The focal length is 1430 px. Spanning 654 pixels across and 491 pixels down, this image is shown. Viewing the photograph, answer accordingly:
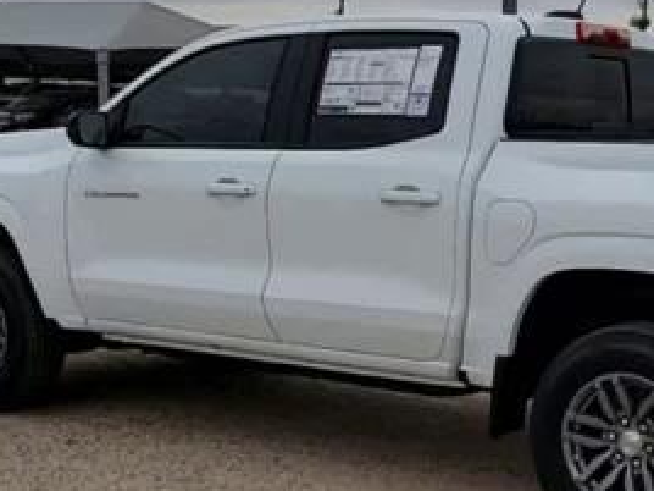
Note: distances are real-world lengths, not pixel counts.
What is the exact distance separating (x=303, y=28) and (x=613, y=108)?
1.34 metres

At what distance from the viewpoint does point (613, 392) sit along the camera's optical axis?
4.88m

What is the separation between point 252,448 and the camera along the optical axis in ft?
21.2

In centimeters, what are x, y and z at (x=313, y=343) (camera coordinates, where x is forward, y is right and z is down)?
(583, -5, 39)

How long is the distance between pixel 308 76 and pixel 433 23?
60cm

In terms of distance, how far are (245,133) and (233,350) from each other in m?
0.93

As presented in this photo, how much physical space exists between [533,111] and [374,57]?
0.73 meters

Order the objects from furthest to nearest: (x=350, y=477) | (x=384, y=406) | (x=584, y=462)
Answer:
(x=384, y=406)
(x=350, y=477)
(x=584, y=462)

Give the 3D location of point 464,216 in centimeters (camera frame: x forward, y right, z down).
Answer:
(528, 51, -11)

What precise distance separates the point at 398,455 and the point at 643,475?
5.67 ft

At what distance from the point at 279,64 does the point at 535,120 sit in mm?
1218

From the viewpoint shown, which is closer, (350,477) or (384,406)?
(350,477)

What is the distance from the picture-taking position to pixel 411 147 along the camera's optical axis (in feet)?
18.1

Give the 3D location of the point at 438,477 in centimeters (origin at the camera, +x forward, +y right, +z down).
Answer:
(600, 47, 98)

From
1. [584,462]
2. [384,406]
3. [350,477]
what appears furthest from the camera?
[384,406]

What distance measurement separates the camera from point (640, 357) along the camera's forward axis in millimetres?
4766

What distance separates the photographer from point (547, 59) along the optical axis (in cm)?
561

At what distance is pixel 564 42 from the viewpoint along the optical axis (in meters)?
5.71

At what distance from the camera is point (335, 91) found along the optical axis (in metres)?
5.90

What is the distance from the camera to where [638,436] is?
483 cm

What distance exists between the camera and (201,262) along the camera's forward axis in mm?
6217

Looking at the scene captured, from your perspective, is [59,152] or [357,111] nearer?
[357,111]
